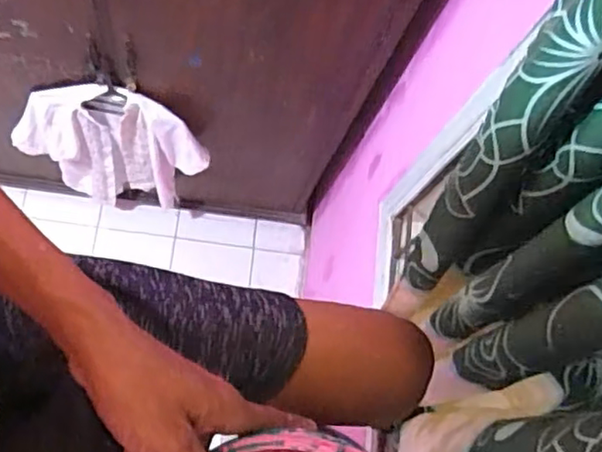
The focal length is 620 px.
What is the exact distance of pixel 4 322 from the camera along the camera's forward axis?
1.286ft

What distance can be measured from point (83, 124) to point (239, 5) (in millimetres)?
643

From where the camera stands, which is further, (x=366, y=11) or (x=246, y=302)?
(x=366, y=11)

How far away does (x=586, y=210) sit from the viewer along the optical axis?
0.356 m

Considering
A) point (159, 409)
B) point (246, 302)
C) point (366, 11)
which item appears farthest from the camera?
point (366, 11)

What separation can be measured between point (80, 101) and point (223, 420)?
1.358 m

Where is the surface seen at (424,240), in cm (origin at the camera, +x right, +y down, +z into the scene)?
(10.1, 1.1, 55.2)

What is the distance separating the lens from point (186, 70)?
140.7 centimetres

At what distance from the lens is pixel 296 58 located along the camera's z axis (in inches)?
53.25

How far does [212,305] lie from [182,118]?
48.50 inches

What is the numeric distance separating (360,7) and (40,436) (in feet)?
3.441

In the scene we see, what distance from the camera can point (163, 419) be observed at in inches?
11.69

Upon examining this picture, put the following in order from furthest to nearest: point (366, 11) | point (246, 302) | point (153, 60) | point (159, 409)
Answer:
1. point (153, 60)
2. point (366, 11)
3. point (246, 302)
4. point (159, 409)

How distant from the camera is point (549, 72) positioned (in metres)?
0.366

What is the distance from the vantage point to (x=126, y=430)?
0.298 metres

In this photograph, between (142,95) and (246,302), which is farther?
(142,95)

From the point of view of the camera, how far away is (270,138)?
1.653 meters

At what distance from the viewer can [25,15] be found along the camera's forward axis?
1.249 metres

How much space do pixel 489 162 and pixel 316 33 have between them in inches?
36.43

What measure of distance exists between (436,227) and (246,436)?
26.9 centimetres

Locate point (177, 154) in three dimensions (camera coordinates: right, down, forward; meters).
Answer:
(-0.342, -0.196, 1.651)

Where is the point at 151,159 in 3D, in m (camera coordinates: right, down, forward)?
(-0.461, -0.204, 1.828)
